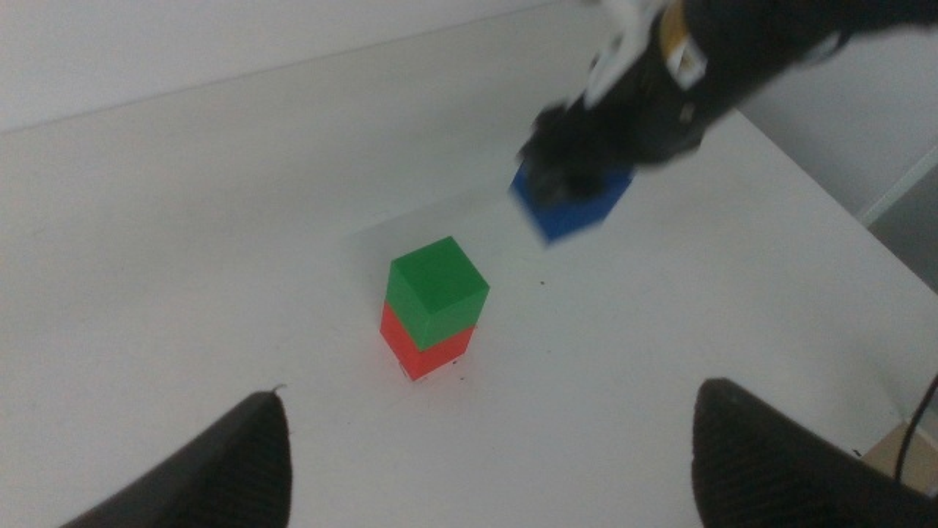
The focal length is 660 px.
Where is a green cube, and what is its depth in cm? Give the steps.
Position in the image: (437, 286)
Endpoints: (395, 312), (476, 271)
Span in pixels = sqrt((476 - 395)^2 + (312 - 271)^2) = 91 px
True span: about 6.7 cm
Depth = focal length * true span / span in pixels = 660 * 6.7 / 91 = 48.6 cm
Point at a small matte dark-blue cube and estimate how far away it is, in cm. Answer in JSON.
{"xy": [564, 217], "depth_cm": 38.3}
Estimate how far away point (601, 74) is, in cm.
31.4
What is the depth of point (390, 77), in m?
0.735
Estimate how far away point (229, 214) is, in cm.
58.2
